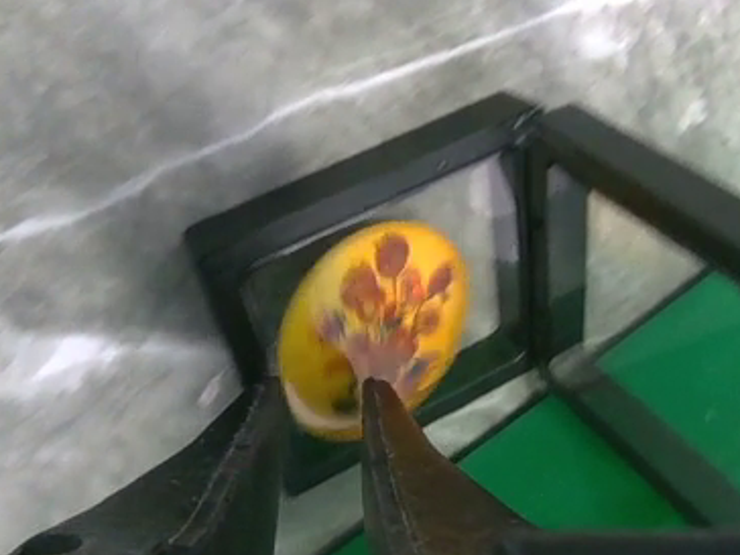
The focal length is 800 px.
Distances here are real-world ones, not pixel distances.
Give an estimate of the distance between point x=196, y=295 and point x=452, y=397.
about 72 millimetres

What's the camera depth reading for point x=328, y=432?
about 160 millimetres

What's the camera's distance to point x=59, y=299?
about 131 millimetres

